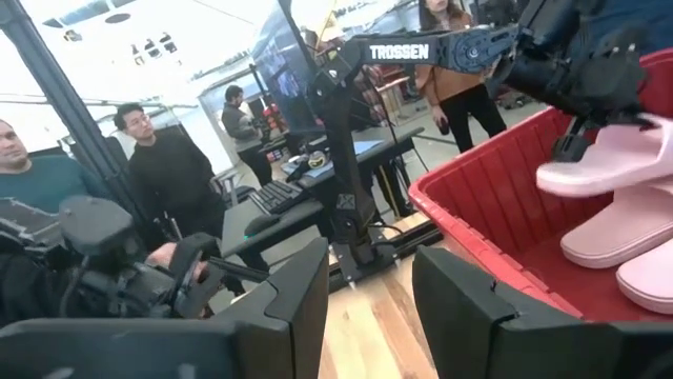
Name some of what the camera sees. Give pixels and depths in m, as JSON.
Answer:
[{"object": "slide", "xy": [619, 157], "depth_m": 0.449}]

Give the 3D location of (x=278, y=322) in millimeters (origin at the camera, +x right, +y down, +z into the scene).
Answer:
(-10, 22, 57)

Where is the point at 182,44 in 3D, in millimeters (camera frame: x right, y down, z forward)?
(-1794, -1697, 3918)

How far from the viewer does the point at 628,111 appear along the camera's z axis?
1.475 feet

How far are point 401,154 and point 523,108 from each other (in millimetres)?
3354

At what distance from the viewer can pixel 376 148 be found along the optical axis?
114.3 centimetres

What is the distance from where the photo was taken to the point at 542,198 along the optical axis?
55.2cm

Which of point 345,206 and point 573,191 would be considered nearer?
point 573,191

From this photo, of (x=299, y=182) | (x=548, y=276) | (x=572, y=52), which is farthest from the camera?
(x=299, y=182)

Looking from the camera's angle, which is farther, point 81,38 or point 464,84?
point 81,38

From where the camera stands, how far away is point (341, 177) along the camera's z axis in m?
0.675

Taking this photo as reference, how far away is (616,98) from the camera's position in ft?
1.308

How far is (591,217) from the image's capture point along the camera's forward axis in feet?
1.859

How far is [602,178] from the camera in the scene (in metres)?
0.425

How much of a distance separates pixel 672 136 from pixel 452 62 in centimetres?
29.3

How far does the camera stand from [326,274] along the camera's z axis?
9.4cm

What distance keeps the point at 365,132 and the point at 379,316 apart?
3.312ft

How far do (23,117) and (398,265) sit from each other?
3.916 metres
